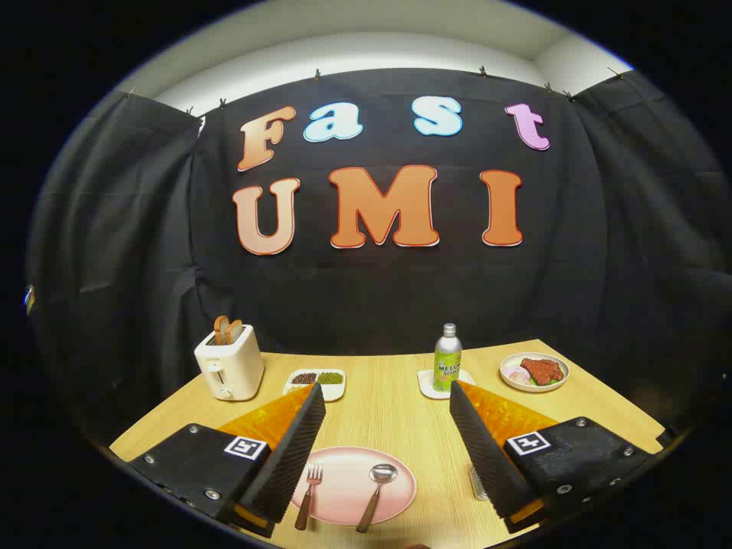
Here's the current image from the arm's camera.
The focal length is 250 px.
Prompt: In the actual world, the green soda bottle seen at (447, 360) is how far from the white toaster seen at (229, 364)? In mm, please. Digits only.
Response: 483

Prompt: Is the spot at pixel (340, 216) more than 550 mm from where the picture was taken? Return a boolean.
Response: true

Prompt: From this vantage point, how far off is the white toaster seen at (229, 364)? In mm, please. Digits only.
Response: 464

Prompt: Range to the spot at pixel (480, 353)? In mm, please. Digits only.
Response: 679

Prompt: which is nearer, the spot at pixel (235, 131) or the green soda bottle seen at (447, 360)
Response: green soda bottle seen at (447, 360)

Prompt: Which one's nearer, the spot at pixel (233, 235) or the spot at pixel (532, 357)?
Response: spot at pixel (532, 357)

